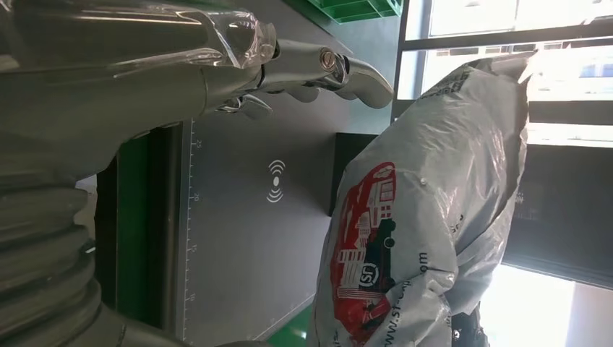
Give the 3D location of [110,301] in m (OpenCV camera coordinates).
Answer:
(-0.154, 0.098, 0.241)

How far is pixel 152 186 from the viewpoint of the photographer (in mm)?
250

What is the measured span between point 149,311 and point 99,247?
67 mm

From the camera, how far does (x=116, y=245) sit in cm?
23.8

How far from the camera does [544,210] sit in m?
0.350

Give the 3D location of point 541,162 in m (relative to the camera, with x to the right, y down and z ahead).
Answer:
(0.266, -0.016, 0.351)

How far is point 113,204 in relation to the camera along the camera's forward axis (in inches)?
9.28

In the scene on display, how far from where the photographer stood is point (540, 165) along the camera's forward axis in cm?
35.1

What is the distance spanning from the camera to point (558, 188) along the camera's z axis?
0.344 metres

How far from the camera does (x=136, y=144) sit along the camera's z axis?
0.792 feet

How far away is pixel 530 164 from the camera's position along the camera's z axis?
356mm

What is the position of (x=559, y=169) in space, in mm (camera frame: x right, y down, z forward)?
(281, -8, 343)

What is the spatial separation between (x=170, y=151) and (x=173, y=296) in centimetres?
11.8

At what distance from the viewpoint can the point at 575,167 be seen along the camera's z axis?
0.338m
